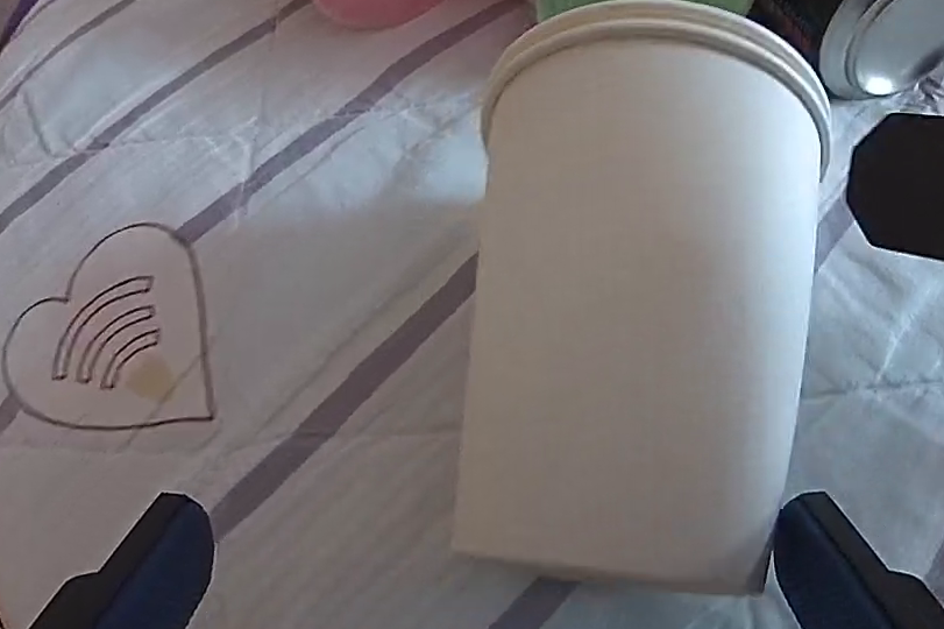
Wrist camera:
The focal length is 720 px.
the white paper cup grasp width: 56 millimetres
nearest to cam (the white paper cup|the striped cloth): the white paper cup
